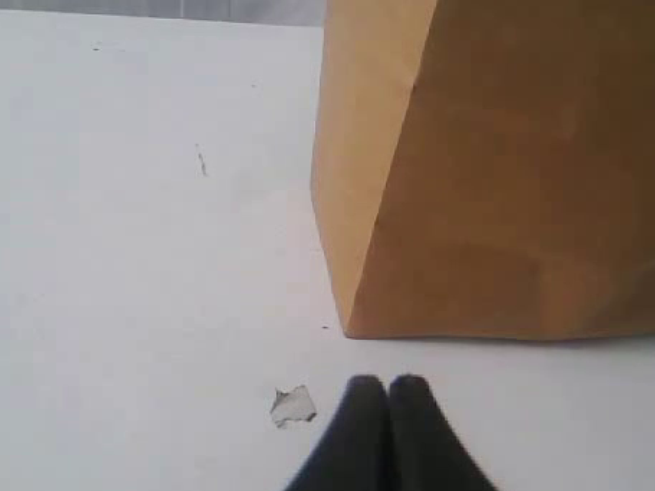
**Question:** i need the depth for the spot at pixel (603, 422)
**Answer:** 13.9 inches.

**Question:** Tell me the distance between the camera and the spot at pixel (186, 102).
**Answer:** 22.8 inches.

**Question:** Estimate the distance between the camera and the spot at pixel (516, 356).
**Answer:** 15.2 inches.

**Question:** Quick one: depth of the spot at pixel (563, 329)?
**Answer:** 15.2 inches.

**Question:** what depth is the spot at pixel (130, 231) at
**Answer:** 17.1 inches.

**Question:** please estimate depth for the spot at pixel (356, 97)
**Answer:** 14.3 inches.

